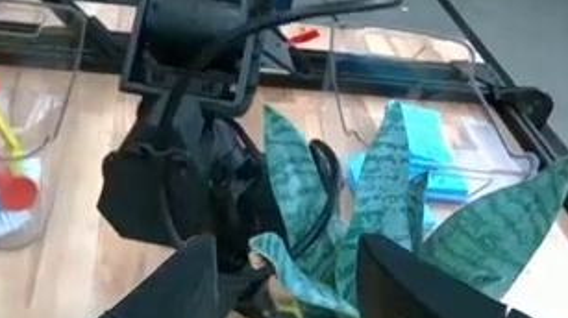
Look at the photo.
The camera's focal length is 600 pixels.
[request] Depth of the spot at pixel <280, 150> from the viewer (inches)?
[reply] That's 13.2 inches.
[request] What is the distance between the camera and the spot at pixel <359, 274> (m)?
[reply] Looks like 0.107 metres.
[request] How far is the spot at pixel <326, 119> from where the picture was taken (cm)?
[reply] Roughly 72.5 centimetres.
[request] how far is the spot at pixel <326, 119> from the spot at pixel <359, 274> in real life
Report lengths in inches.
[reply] My estimate is 24.5 inches.
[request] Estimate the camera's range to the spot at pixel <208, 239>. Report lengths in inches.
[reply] Close to 4.0 inches.
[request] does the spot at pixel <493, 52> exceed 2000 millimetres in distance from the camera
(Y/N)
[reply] Y
